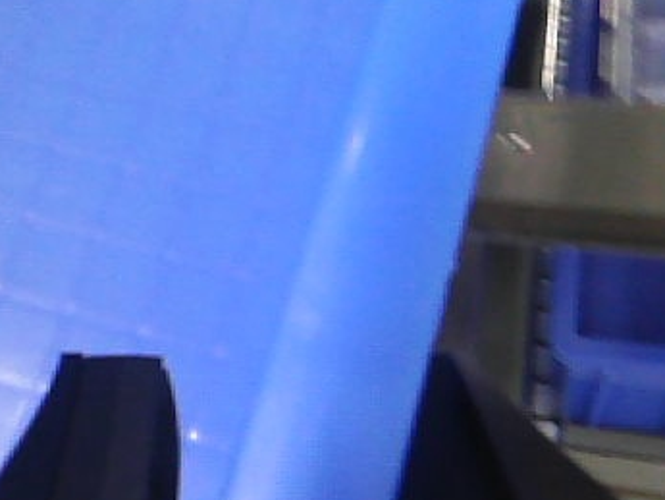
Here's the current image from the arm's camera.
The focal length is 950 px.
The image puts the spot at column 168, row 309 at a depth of 9.9 inches.
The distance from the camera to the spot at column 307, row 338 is 4.5 inches.
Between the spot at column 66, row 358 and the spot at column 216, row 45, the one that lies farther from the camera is the spot at column 216, row 45.
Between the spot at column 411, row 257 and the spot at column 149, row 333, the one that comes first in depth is the spot at column 411, row 257.
